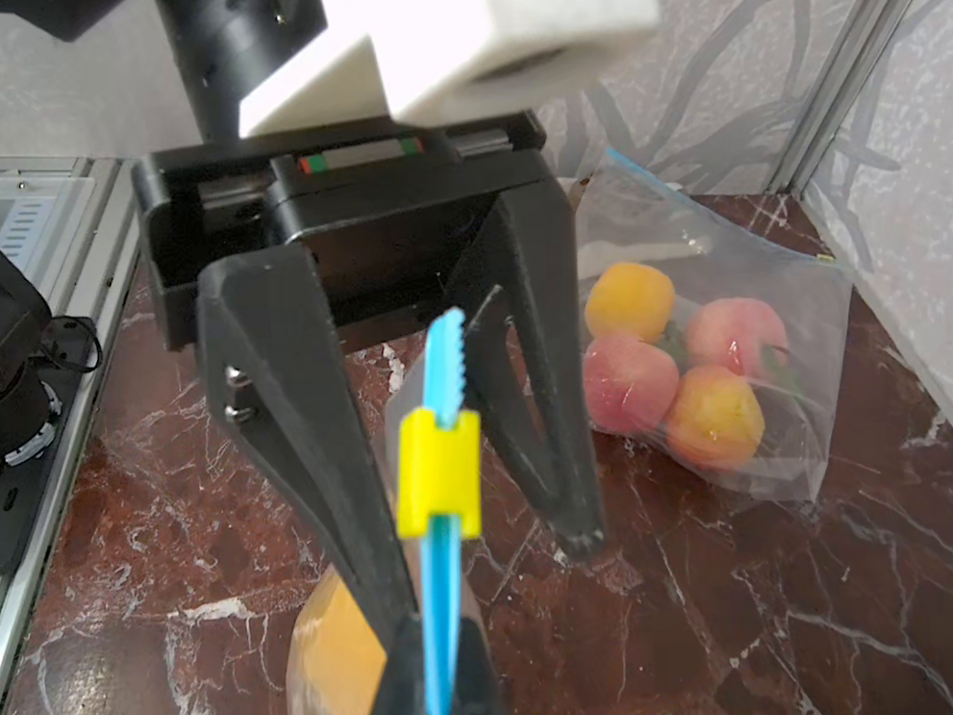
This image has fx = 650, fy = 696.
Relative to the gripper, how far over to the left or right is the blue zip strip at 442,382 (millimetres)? From here, 1 millimetre right.
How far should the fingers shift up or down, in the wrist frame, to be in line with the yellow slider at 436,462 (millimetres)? Jog 28 millimetres up.
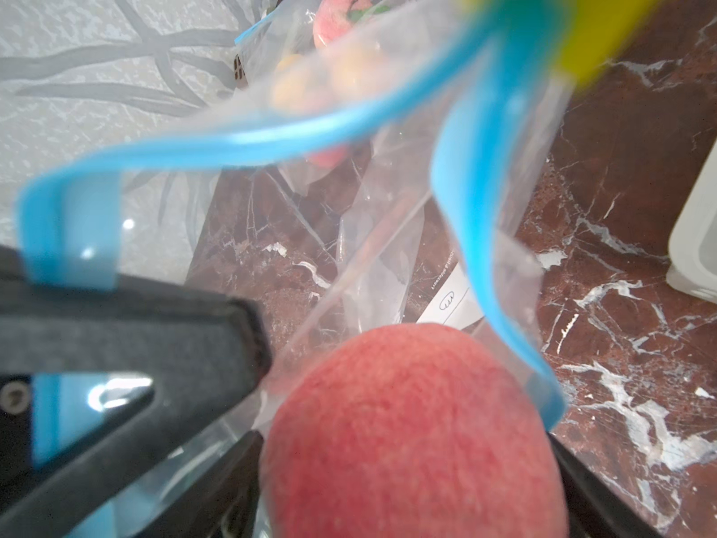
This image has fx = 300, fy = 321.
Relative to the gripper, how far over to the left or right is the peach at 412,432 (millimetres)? From here, 3 millimetres right.
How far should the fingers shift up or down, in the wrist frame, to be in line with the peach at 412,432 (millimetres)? Jog 30 millimetres up.
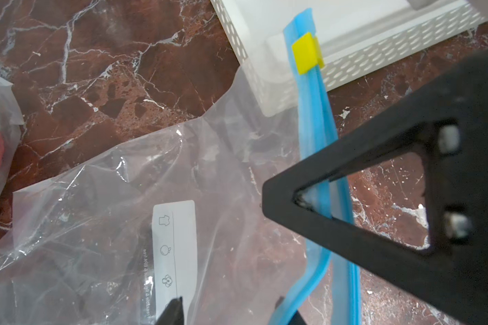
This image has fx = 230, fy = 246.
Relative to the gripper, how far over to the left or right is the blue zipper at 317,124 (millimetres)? From here, 38 millimetres right.
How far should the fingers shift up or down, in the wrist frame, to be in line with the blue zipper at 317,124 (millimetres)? Jog 63 millimetres up.
